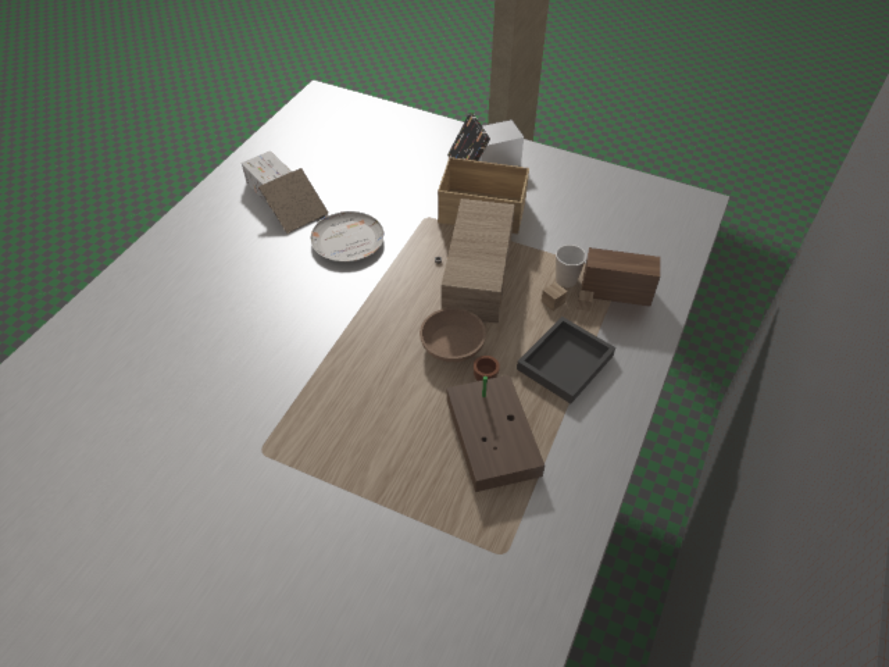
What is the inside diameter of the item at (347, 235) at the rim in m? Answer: 0.14
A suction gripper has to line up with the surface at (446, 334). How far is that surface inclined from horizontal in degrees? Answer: 1
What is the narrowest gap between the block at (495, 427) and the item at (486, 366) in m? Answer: 0.01
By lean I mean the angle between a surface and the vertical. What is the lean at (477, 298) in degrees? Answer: 0
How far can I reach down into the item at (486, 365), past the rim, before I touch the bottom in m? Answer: 0.02
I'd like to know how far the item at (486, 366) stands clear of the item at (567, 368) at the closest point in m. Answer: 0.03
